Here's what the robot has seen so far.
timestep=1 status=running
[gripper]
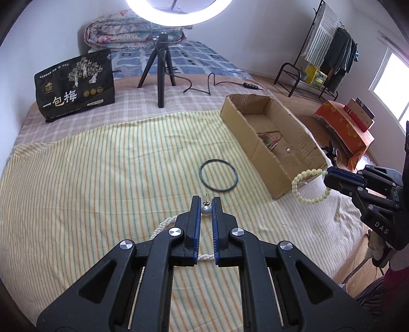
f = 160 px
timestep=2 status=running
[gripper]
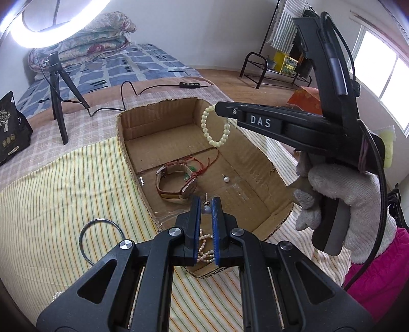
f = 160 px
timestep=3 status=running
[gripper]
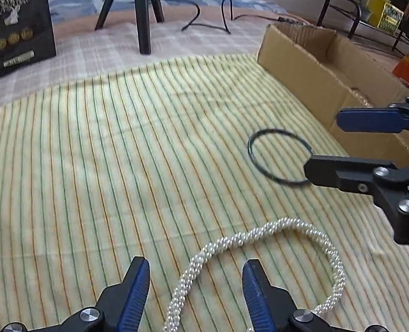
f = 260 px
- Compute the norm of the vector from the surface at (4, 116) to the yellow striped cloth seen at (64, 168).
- 11.8 cm
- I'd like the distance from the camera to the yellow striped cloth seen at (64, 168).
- 19.2 cm
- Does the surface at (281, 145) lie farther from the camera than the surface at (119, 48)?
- no
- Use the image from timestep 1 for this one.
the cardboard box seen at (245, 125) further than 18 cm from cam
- yes
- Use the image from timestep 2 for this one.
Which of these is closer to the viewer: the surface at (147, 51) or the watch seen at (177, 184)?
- the watch seen at (177, 184)
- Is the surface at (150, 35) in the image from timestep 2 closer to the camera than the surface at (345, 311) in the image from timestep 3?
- no
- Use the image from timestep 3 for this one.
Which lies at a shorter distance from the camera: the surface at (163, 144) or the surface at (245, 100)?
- the surface at (163, 144)
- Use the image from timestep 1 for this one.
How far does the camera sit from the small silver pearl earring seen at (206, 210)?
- 12.3 cm
